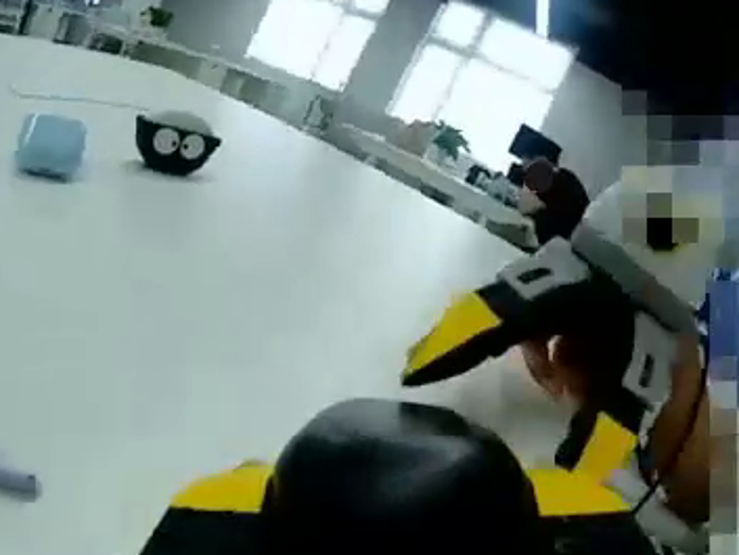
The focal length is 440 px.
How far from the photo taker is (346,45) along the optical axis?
468.1 centimetres

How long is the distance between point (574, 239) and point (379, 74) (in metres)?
4.964

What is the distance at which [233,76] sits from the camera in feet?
14.164

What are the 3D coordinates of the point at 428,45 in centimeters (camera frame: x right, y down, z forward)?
(62.8, -260.1, 443.0)

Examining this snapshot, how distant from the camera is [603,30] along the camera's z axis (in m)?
3.244

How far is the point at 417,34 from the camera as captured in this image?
4.443 meters

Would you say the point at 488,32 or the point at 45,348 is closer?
the point at 45,348

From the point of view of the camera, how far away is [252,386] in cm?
16.5

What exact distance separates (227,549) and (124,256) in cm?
17.1

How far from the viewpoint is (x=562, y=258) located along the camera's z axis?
0.214 metres

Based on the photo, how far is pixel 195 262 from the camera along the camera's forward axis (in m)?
0.230

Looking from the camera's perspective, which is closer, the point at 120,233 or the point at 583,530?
the point at 583,530

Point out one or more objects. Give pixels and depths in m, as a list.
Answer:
- black earbud case [400, 465]: 0.087 m
- white table [199, 319]: 0.188 m

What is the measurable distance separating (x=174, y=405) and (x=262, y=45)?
19.073ft

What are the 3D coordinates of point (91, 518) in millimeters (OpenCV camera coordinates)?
(-72, 61, 83)

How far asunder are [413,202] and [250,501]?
73.9 centimetres

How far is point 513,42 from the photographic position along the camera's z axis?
4.152m

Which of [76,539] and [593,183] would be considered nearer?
[76,539]
